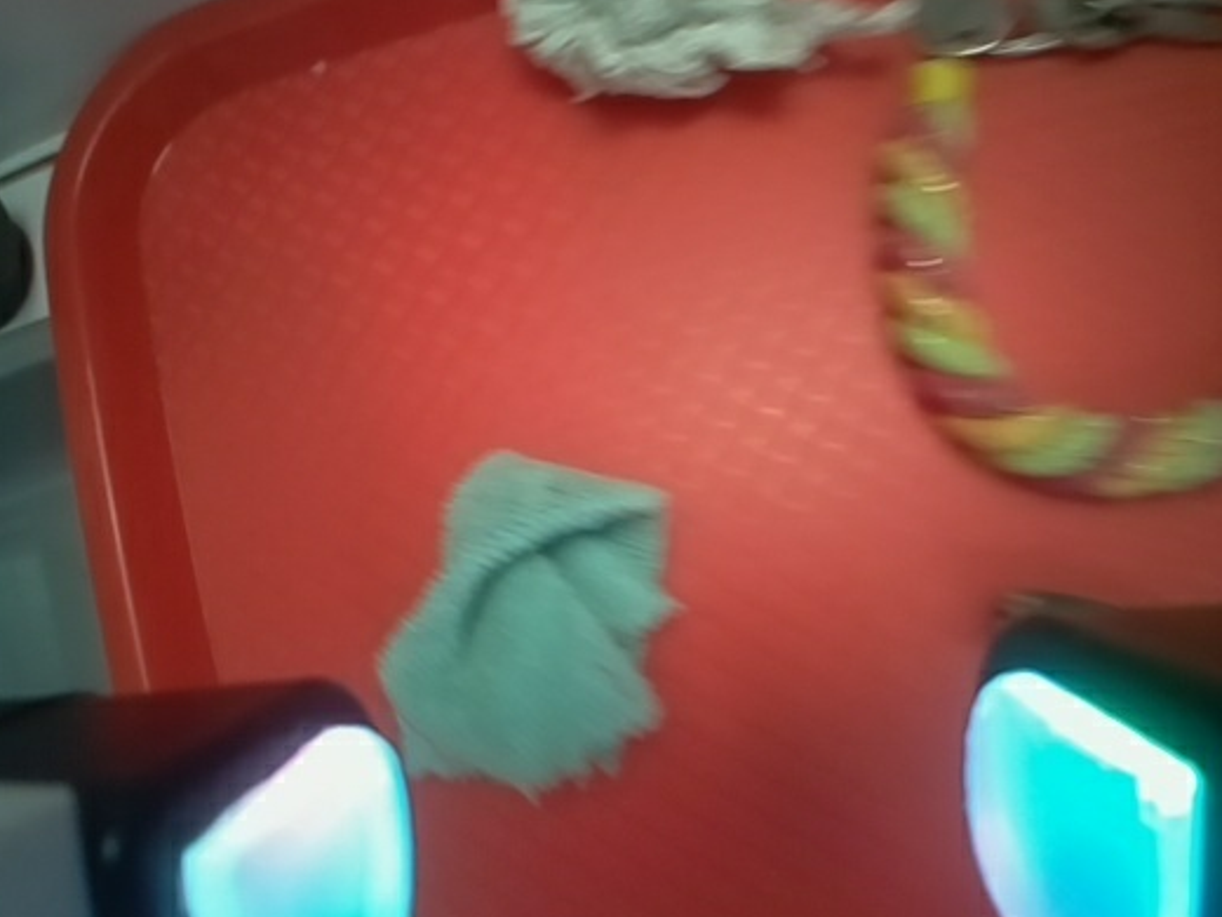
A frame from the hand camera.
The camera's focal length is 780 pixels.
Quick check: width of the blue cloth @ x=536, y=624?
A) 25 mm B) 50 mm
B
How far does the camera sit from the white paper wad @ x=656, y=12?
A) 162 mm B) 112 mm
A
